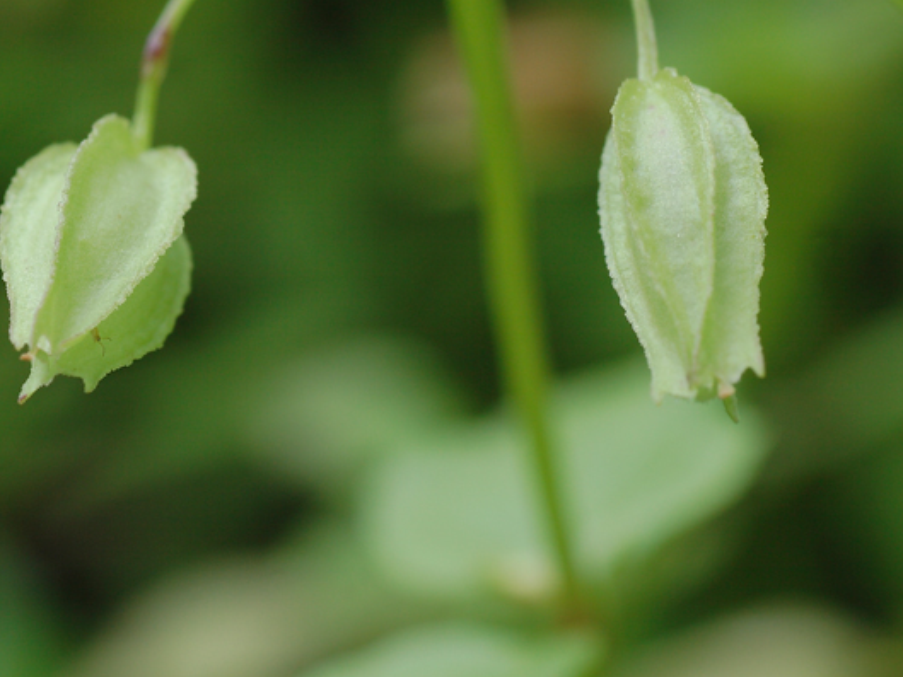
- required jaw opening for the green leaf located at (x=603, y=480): 1.2 cm
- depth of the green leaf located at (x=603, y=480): 13.6 cm
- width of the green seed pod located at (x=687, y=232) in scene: 0.7 cm
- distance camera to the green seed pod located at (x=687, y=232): 9.0 cm
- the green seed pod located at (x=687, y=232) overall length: 1.4 cm
